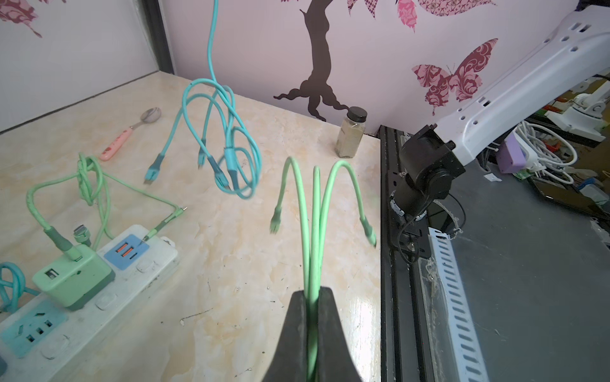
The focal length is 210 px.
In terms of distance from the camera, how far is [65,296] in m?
0.196

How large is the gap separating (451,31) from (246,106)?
556 millimetres

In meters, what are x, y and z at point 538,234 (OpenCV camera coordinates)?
(0.507, 0.106, 0.468)

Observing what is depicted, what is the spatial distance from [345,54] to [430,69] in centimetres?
23.0

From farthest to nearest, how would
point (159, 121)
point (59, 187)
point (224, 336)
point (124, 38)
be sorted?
1. point (124, 38)
2. point (159, 121)
3. point (59, 187)
4. point (224, 336)

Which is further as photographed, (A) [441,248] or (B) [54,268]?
(A) [441,248]

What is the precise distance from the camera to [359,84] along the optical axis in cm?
64.1

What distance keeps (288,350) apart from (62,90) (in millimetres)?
744

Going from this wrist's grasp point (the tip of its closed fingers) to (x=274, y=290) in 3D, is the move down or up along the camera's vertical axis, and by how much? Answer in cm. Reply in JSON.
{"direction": "down", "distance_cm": 8.6}

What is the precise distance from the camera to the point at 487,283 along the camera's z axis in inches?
14.13

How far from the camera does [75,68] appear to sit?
506 mm

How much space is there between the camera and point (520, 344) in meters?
0.300

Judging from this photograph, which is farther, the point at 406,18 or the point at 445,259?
the point at 406,18

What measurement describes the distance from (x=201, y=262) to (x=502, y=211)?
641mm

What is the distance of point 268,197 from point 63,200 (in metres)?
0.305

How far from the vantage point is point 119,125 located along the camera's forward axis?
0.460 metres

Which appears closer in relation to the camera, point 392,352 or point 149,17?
point 392,352

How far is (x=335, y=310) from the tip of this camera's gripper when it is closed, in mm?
20

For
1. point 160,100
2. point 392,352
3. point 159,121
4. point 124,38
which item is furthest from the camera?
point 124,38

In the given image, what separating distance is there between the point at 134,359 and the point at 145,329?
2.5 centimetres

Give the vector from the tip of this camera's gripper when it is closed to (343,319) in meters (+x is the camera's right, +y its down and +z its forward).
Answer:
(0.048, 0.118, 0.187)

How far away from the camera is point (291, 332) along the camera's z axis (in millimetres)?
69

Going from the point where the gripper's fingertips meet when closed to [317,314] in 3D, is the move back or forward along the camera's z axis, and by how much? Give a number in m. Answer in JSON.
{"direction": "back", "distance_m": 0.017}

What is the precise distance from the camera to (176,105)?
556 mm

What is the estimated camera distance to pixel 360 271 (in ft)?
1.097

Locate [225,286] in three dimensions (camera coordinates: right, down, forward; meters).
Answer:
(-0.108, 0.128, 0.280)

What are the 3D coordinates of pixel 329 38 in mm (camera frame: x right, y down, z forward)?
(62, -372, 590)
